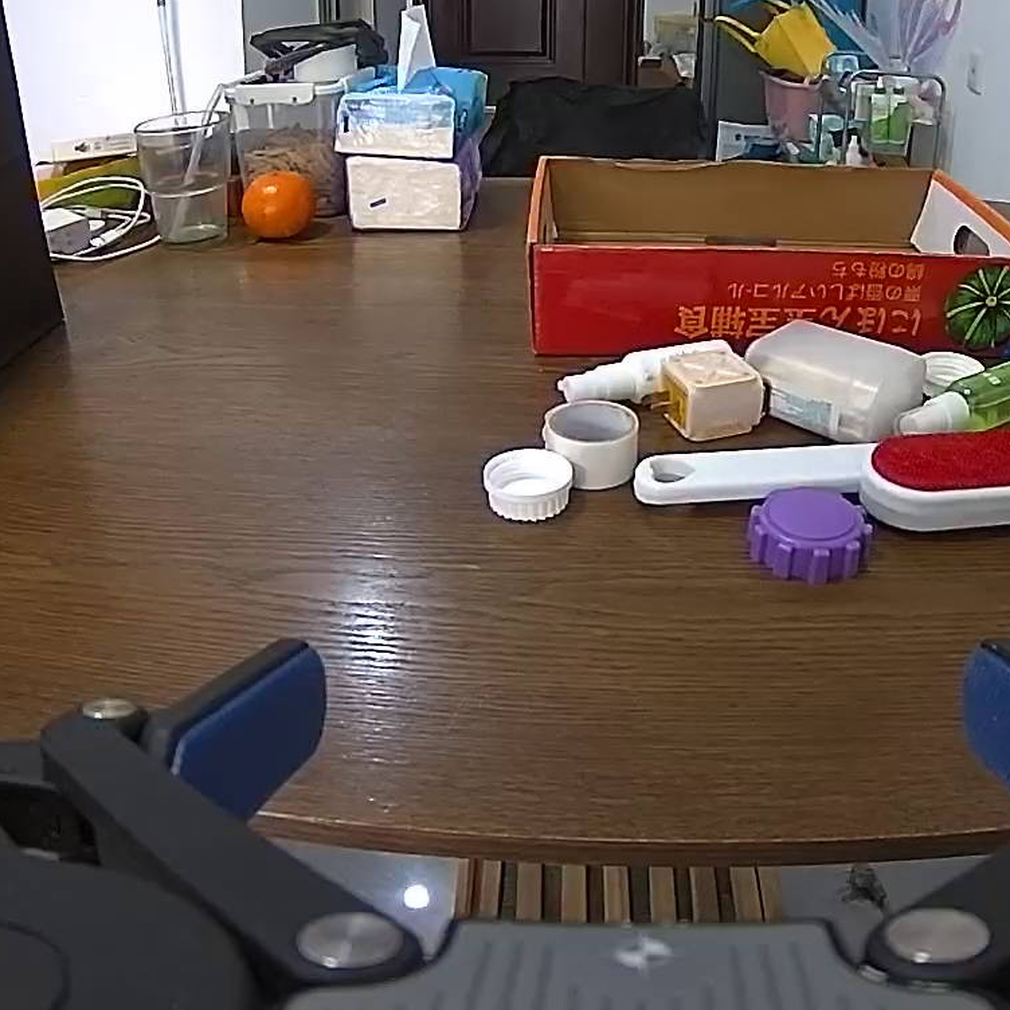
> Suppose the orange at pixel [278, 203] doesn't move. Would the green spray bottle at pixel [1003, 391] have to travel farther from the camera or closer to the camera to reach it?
Farther.
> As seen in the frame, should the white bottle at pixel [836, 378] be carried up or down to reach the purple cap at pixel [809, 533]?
Down.
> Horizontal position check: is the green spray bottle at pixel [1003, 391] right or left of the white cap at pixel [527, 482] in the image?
Right.
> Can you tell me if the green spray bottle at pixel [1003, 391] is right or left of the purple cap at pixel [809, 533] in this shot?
Right.
